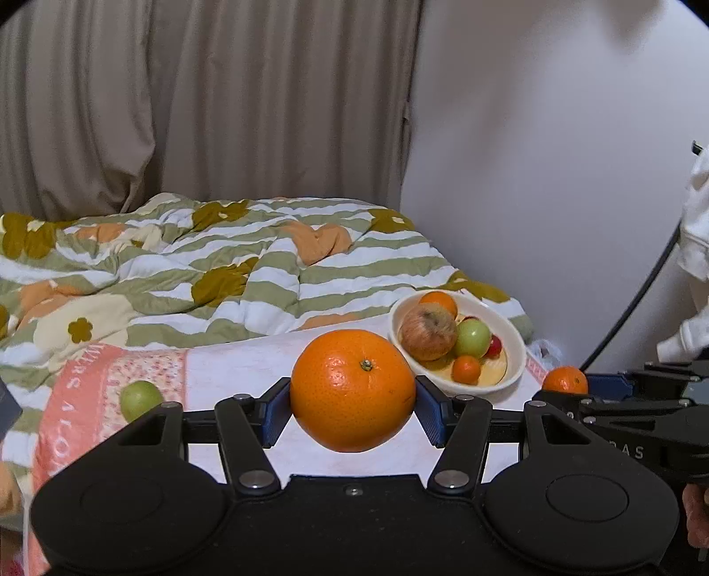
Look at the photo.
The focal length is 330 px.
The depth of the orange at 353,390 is 12.3cm.
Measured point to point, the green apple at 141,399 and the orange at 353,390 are 26.4cm apart.
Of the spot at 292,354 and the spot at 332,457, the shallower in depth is the spot at 332,457.
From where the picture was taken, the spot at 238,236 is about 99.3cm away.
